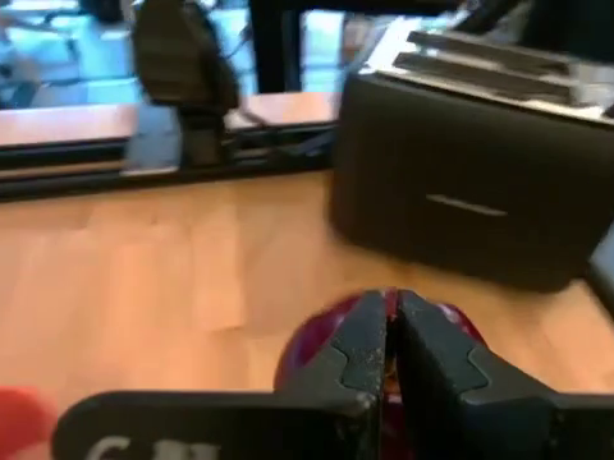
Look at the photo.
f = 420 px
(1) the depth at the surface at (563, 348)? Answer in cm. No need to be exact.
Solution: approx. 34 centimeters
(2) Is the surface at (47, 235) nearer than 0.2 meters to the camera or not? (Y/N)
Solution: N
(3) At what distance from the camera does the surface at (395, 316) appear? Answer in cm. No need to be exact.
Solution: approx. 9 centimeters
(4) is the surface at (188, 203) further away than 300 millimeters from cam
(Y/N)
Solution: Y
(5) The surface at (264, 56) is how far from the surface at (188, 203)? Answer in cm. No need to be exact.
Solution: approx. 55 centimeters
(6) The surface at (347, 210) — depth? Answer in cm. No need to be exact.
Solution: approx. 37 centimeters
